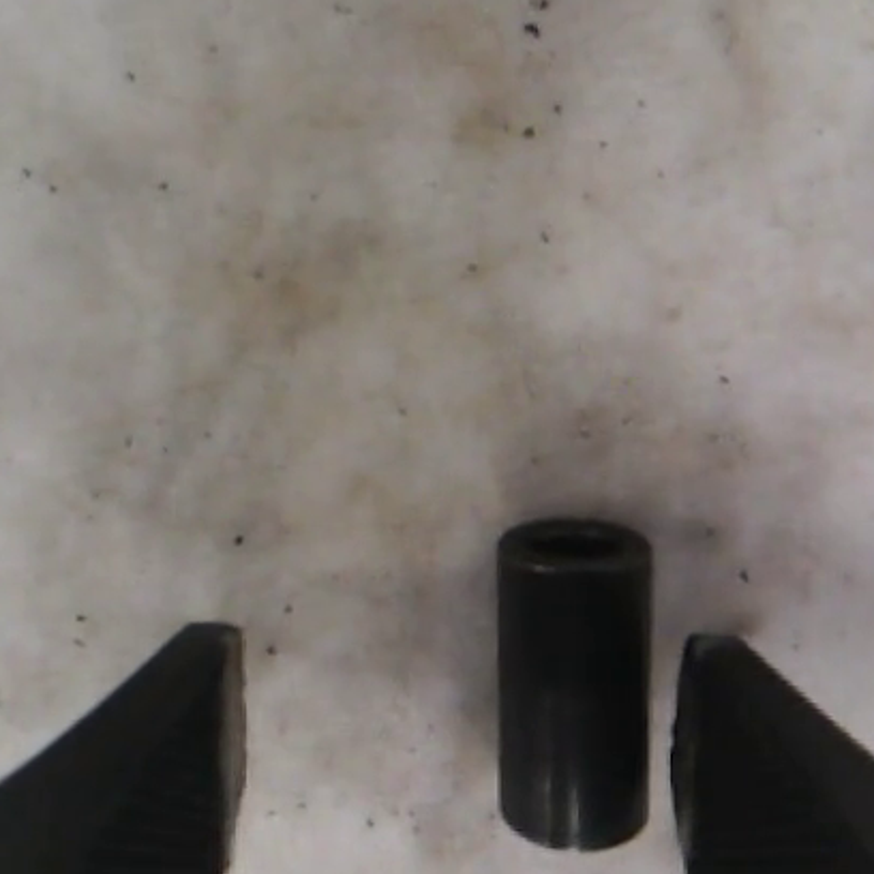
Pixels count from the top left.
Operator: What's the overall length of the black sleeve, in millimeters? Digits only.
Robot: 37
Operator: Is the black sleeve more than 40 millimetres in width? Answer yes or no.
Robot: No
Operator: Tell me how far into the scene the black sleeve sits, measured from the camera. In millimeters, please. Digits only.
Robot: 119
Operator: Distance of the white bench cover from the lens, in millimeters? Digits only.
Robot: 123
